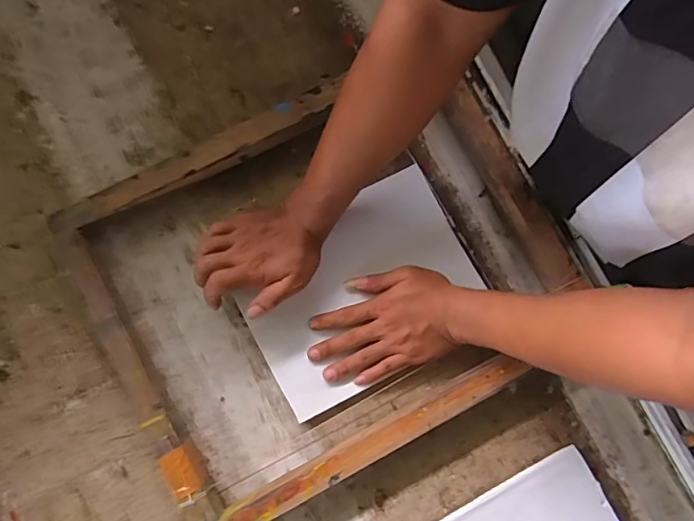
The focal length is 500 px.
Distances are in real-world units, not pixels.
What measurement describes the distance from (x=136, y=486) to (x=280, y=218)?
0.343m

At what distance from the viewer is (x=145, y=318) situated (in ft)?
1.867

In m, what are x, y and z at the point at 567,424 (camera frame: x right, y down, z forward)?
(0.258, 0.195, 0.604)

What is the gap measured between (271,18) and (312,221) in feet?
0.925

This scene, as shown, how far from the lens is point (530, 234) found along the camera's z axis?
0.591m

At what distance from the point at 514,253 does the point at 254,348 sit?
1.097 ft

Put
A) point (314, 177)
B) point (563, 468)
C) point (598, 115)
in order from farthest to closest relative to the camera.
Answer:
point (563, 468), point (314, 177), point (598, 115)

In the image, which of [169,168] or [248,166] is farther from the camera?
[248,166]

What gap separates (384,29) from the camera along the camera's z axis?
1.399ft

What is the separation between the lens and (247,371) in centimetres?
57.6

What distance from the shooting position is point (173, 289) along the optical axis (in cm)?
58.0

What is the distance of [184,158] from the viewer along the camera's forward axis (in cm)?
55.5

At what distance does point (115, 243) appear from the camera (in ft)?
1.884

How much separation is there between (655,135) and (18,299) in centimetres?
62.6

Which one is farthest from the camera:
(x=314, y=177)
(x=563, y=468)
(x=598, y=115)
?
(x=563, y=468)

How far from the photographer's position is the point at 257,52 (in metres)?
0.627

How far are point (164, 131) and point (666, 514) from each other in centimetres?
74.2

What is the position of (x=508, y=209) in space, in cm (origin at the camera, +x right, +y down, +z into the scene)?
(18.6, -5.8, 60.7)

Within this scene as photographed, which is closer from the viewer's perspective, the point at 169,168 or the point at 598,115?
the point at 598,115

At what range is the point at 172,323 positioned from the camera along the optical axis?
0.573m

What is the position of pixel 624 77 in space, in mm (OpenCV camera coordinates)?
(168, -111, 327)

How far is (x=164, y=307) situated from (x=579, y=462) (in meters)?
0.512

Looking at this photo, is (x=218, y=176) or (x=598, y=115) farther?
(x=218, y=176)
